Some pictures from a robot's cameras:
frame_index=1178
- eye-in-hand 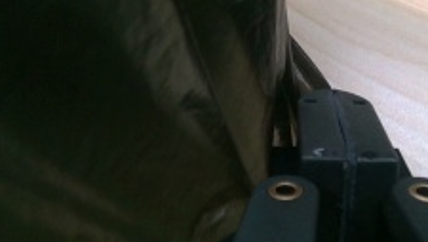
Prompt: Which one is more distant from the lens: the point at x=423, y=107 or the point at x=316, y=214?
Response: the point at x=423, y=107

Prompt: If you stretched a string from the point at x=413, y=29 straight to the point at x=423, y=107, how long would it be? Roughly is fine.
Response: Roughly 5 centimetres.

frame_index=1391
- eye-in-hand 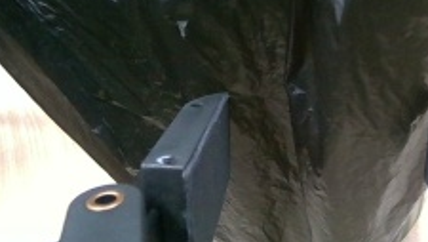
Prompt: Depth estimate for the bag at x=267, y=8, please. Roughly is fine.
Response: About 8 centimetres.

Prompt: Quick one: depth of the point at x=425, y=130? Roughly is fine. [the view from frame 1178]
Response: Estimated at 18 centimetres.

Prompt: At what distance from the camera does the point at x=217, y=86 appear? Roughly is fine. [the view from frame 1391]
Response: The point at x=217, y=86 sits about 10 centimetres away.

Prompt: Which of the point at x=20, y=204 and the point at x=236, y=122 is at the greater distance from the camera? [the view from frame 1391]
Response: The point at x=20, y=204 sits farther back.

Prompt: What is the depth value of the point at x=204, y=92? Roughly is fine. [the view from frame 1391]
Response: Its depth is about 10 centimetres.

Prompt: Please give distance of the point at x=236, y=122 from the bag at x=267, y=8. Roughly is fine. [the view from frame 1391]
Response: I'd say 3 centimetres.

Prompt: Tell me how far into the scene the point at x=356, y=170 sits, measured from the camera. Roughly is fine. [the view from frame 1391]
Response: Looks like 9 centimetres.

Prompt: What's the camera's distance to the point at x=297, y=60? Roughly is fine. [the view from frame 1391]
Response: About 9 centimetres from the camera.

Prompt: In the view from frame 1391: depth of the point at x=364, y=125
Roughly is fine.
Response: 9 centimetres.

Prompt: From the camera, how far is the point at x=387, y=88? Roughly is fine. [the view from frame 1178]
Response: Somewhere near 20 centimetres.

